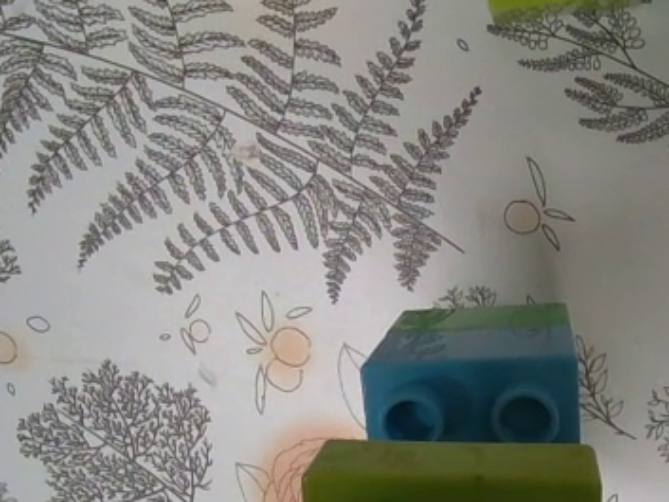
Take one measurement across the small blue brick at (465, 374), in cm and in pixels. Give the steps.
Real span ≈ 3.0 cm
Opposite edges: (362, 374), (577, 374)
Apparent span = 577 - 362 = 215 px
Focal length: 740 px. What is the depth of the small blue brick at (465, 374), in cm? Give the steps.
Distance = focal length × real span / apparent span = 740 × 3.0 / 215 = 10.3 cm
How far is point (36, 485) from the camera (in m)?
0.210
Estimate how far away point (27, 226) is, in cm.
19.0
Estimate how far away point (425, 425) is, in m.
0.107
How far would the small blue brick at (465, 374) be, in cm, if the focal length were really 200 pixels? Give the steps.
Distance = focal length × real span / apparent span = 200 × 3.0 / 215 = 2.8 cm
